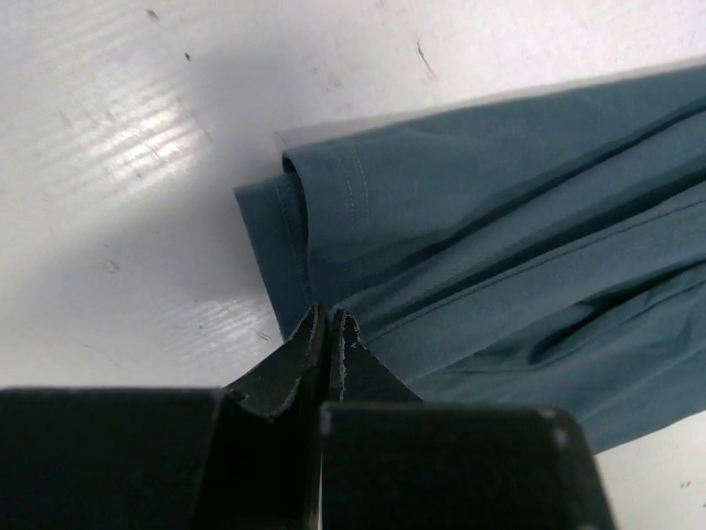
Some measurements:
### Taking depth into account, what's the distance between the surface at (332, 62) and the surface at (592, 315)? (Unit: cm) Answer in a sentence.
distance from the surface at (332, 62) to the surface at (592, 315) is roughly 17.1 centimeters

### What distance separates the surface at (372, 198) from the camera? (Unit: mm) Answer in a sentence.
The distance between the lens and the surface at (372, 198) is 167 millimeters.

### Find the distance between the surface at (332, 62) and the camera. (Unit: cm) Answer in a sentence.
The depth of the surface at (332, 62) is 15.8 centimeters.

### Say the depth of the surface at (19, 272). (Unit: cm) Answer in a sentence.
Seen from the camera, the surface at (19, 272) lies at a depth of 15.3 centimeters.

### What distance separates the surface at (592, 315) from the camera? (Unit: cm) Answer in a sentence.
From the viewpoint of this photo, the surface at (592, 315) is 21.5 centimeters away.

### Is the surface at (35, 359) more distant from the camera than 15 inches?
No

